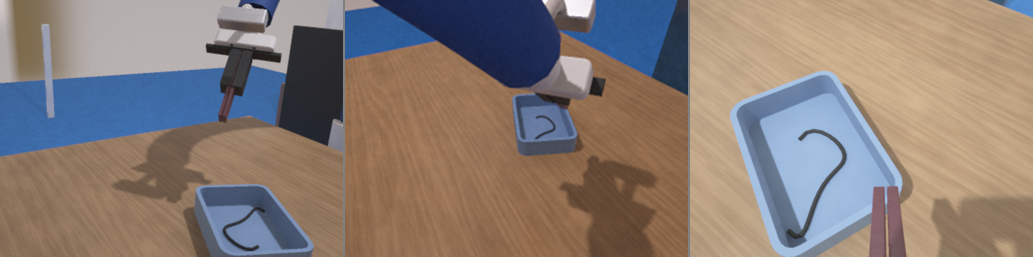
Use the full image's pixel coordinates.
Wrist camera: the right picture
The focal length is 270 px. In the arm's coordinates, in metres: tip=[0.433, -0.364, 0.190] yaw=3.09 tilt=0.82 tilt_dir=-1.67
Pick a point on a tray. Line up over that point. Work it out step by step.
Tray: pixel (810, 161)
Going straight down, the gripper lands at: (881, 251)
Gap right in the image: about -0.065 m
Gap up in the image: about 0.077 m
Image right, in the arm's axes = (cos(yaw), sin(yaw)) = (cos(3.09), sin(3.09)) = (-0.999, 0.052)
Image up, in the arm's axes = (-sin(yaw), cos(yaw)) = (-0.052, -0.999)
Move = gap right * image right + gap up * image up = -0.065 * (-0.999, 0.052) + 0.077 * (-0.052, -0.999) = (0.061, -0.080) m
Target = tip + move = (0.433, -0.364) + (0.061, -0.080) = (0.494, -0.444) m
Length of the move = sqrt(0.061^2 + (-0.080)^2) = 0.101 m
Already lined up (within 0.02 m)? 0.101 >= 0.02, so no
